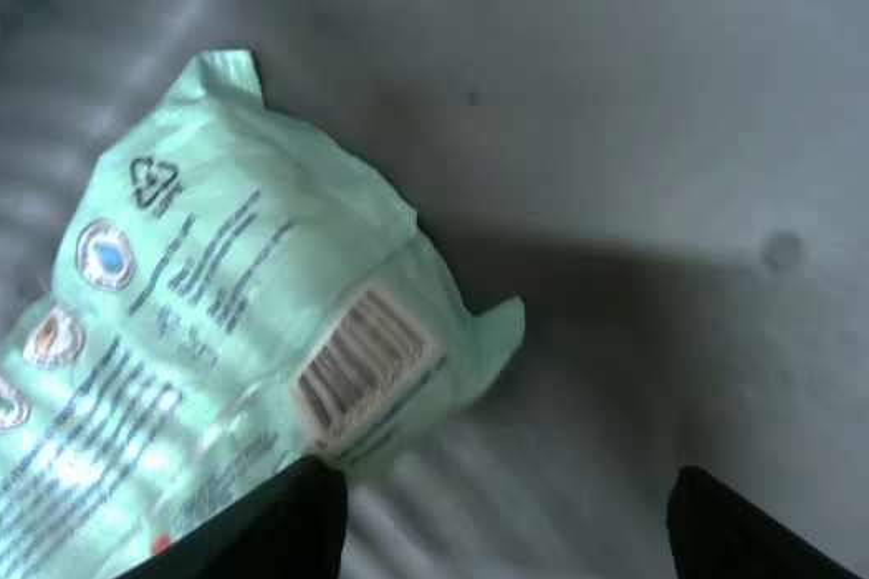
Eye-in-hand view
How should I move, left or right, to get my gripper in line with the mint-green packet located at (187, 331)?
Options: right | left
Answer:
left
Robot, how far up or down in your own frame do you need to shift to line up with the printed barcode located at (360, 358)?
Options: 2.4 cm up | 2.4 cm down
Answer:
2.4 cm up
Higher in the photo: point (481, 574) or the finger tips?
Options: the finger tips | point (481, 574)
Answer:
the finger tips
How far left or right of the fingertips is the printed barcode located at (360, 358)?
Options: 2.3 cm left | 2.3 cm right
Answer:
2.3 cm left
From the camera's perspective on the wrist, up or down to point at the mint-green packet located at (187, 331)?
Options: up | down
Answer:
up
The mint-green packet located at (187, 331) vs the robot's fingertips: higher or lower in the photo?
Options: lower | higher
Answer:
higher
